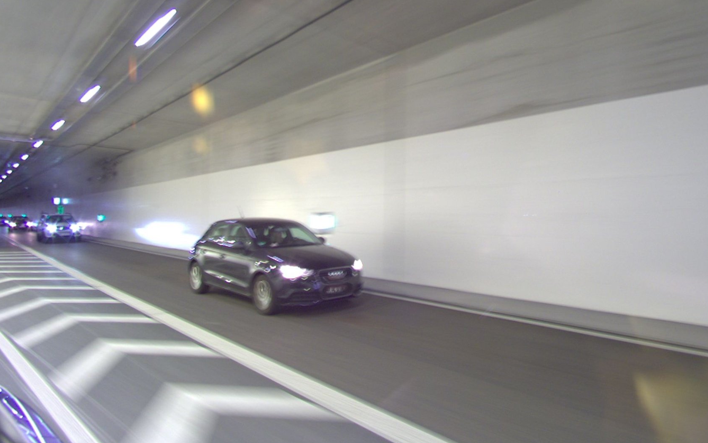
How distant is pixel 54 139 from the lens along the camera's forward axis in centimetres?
1852

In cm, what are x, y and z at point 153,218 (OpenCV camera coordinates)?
(-985, -16, 2091)

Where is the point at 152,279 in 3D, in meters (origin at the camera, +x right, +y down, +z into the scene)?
(-5.40, 1.52, 11.47)

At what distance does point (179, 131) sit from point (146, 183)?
7.09 metres

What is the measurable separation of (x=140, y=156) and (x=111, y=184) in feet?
20.0

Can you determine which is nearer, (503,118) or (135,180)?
(503,118)

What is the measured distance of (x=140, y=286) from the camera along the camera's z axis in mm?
10396

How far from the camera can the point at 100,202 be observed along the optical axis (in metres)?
29.3

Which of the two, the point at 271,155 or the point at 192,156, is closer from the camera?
the point at 271,155

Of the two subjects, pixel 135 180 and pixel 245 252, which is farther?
pixel 135 180

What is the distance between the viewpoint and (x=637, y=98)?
575 centimetres

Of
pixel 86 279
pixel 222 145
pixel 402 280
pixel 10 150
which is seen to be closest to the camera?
pixel 402 280

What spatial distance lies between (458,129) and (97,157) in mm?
22330

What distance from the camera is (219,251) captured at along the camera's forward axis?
24.2 feet

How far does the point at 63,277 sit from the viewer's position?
12.4m

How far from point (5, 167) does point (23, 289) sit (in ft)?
78.6

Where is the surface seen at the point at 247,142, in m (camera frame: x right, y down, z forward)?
(-3.53, -2.56, 13.98)

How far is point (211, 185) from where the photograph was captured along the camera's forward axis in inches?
631

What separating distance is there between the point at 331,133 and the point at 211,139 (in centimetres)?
735

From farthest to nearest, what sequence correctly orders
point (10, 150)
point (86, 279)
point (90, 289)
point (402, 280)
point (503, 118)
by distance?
point (10, 150), point (86, 279), point (90, 289), point (402, 280), point (503, 118)

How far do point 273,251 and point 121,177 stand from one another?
22156mm

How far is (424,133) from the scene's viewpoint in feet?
27.8

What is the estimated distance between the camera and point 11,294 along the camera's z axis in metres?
9.64
